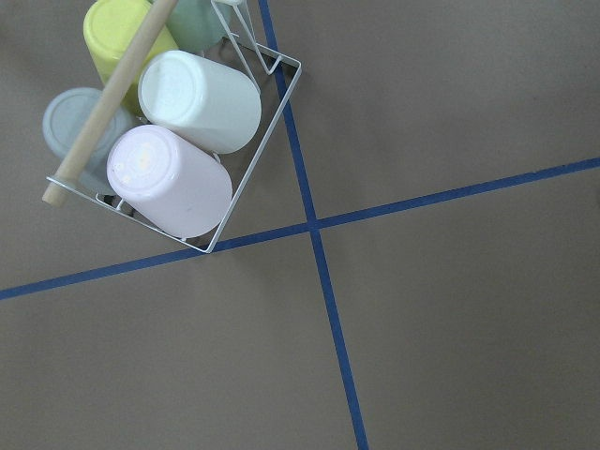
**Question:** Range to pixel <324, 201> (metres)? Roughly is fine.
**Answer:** I'd say 0.45 m.

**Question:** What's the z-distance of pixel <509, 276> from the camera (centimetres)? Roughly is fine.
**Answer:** 43 cm from the camera.

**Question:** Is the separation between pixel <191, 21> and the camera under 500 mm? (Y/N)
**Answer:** Y

